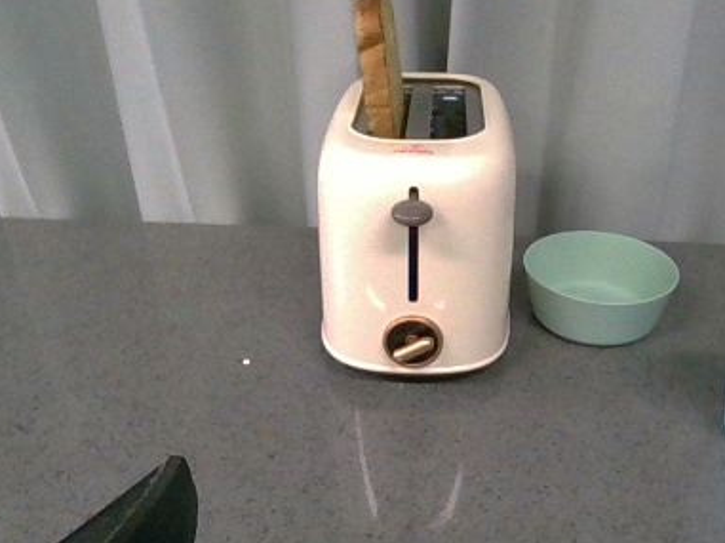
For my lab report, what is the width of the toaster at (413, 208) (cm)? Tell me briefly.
The estimated width of the toaster at (413, 208) is 12.3 cm.
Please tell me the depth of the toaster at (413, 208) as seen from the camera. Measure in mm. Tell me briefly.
From the lens, the toaster at (413, 208) is about 442 mm away.
